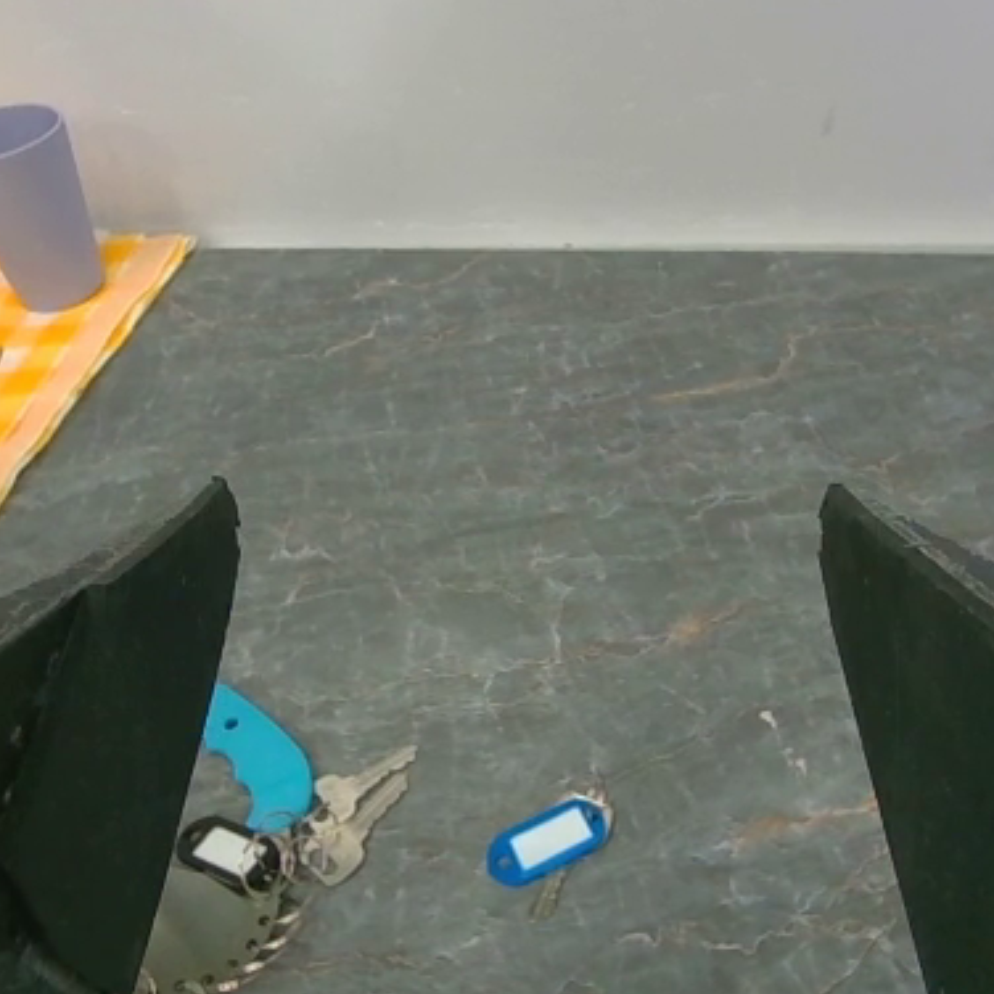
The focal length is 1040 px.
<question>the depth at the blue tag at (564, 831)? Give it in mm. Tell me briefly.</question>
<answer>About 406 millimetres from the camera.</answer>
<question>How far is the blue tag at (564, 831) displaced sideways from the gripper fingers? Give it in mm. Reply in plain English.</question>
<answer>Roughly 12 millimetres to the right for the blue tag at (564, 831).</answer>
